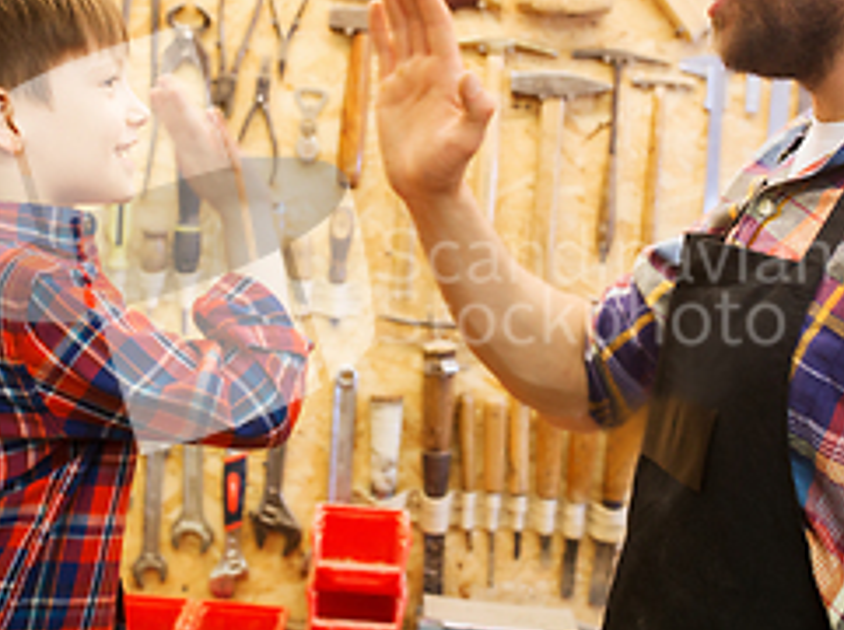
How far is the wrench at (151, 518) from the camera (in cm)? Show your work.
Edge pixels: (159, 448), (159, 581)
Physical span across the line of sight ≈ 36.2 cm
Apparent span = 581 − 448 = 133 px
Focal length ≈ 1090 px
Depth = focal length × physical span ÷ apparent span = 1090 × 36.2 ÷ 133 = 296.7 cm
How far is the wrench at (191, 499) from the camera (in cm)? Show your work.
Edge pixels: (193, 445), (179, 547)
Physical span across the line of sight ≈ 28.1 cm
Apparent span = √((193 − 179)² + (547 − 445)²) = 103 px
Depth = focal length × physical span ÷ apparent span = 1090 × 28.1 ÷ 103 = 297.4 cm
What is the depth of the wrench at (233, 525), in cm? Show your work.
Edge pixels: (243, 453), (226, 598)
Physical span across the line of sight ≈ 39.2 cm
Apparent span = √((243 − 226)² + (598 − 453)²) = 146 px
Depth = focal length × physical span ÷ apparent span = 1090 × 39.2 ÷ 146 = 292.7 cm
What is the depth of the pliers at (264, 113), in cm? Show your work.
Edge pixels: (262, 60), (274, 182)
Physical span across the line of sight ≈ 32.9 cm
Apparent span = √((274 − 262)² + (182 − 60)²) = 123 px
Depth = focal length × physical span ÷ apparent span = 1090 × 32.9 ÷ 123 = 291.6 cm
